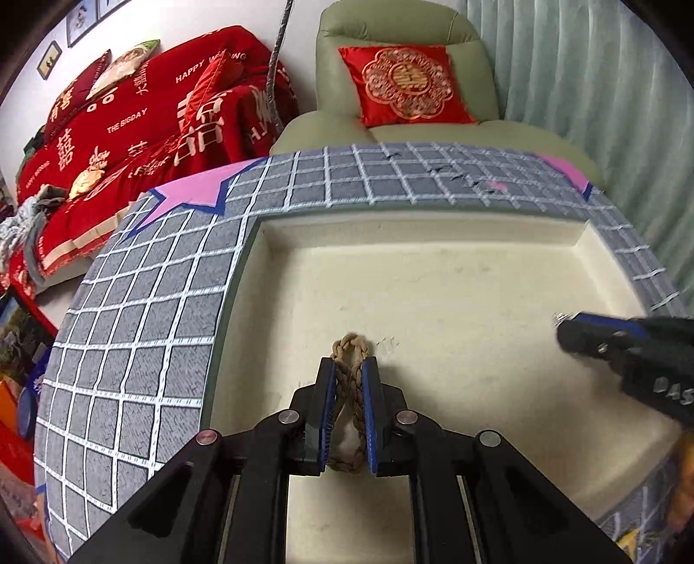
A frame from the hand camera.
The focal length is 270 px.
How far does pixel (571, 362) lie from the point of view of this shot?
Depth: 0.125 m.
Who's farther from the camera here, pixel (191, 260) or pixel (358, 300)?
Pixel (191, 260) sits farther back.
Estimate the distance that separates pixel (571, 362) and pixel (211, 308).
Just about 0.248 m.
Which of pixel (214, 310) and pixel (317, 99) is at the front, depth-wise?
Pixel (214, 310) is closer to the camera.
How far away from the viewer does pixel (273, 225) sit?
0.178 m.
